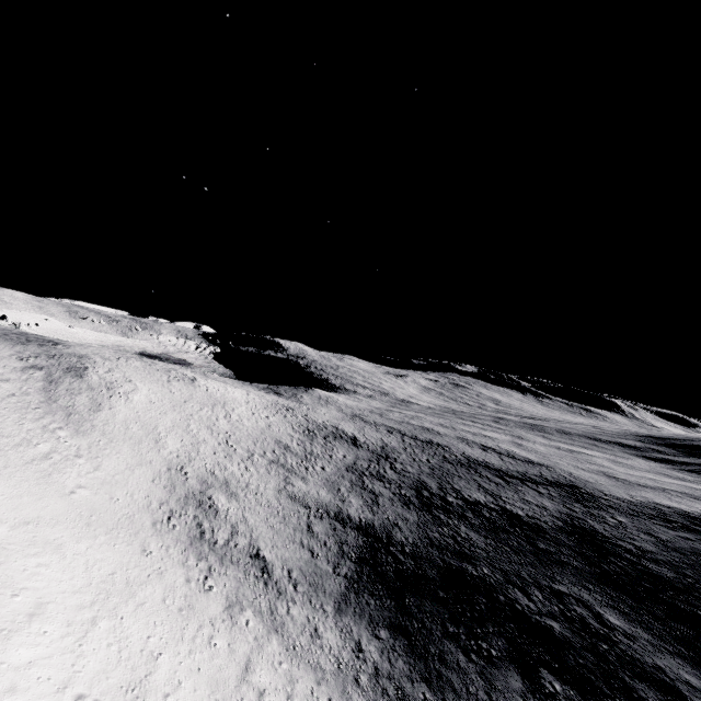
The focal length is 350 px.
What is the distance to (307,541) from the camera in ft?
130

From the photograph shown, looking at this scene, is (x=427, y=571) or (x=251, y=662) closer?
(x=251, y=662)

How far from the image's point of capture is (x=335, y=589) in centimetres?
3431

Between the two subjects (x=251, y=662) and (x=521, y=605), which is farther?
(x=521, y=605)

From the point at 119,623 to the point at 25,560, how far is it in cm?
746

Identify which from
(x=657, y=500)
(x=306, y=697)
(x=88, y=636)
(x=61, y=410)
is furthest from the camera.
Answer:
(x=657, y=500)

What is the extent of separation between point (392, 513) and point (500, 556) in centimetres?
1405

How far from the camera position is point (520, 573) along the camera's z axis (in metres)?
39.1

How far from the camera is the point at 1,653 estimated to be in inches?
642

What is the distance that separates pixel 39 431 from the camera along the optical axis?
119ft

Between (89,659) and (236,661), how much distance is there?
355 inches

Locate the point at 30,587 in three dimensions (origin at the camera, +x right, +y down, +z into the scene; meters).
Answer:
(-19.12, 14.15, 20.92)

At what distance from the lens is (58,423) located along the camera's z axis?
3903cm

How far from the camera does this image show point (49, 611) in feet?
65.9

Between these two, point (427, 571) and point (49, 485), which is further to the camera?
point (427, 571)

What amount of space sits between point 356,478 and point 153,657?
38.6 metres

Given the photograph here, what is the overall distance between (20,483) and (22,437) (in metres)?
7.38

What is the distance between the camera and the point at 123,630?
21.7 metres

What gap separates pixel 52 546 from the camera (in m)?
25.2

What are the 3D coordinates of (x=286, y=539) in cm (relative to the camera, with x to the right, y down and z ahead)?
(-713, 2102, 3900)

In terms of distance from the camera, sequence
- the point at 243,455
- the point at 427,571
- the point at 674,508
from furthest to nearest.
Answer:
the point at 674,508
the point at 243,455
the point at 427,571

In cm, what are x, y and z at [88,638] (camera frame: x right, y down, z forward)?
(-1483, 1625, 1981)

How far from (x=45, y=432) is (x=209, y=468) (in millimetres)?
17809
